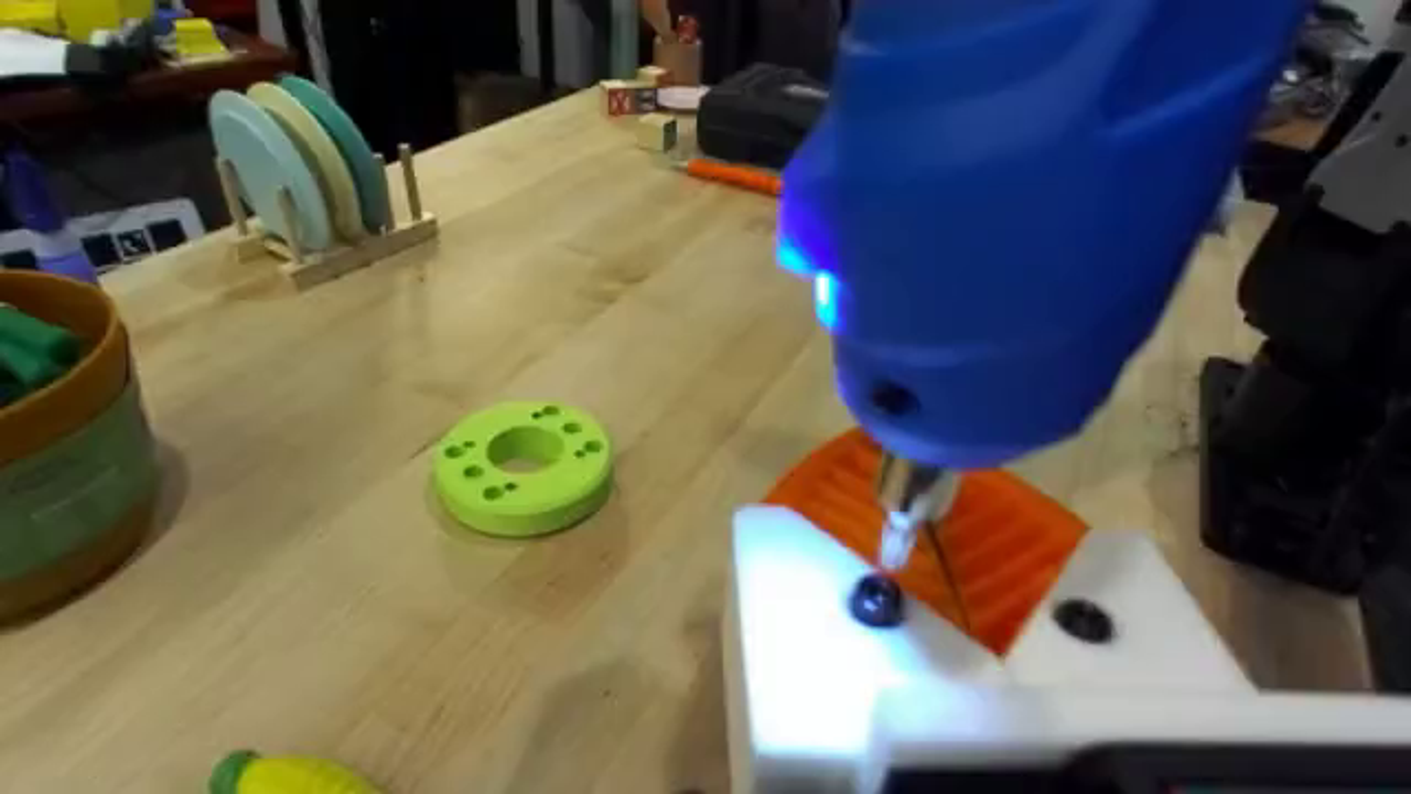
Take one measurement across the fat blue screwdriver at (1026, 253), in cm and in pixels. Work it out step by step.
True span ≈ 5.4 cm
Edge pixels: (803, 147), (1155, 315)
Span in pixels = sqrt((1155 - 803)^2 + (315 - 147)^2) = 390 px
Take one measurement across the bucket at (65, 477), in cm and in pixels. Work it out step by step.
True span ≈ 13.9 cm
Edge pixels: (80, 283), (80, 592)
Span in pixels = 592 - 283 = 309 px
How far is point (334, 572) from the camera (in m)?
0.36
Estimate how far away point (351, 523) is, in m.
0.39
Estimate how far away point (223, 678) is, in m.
0.32
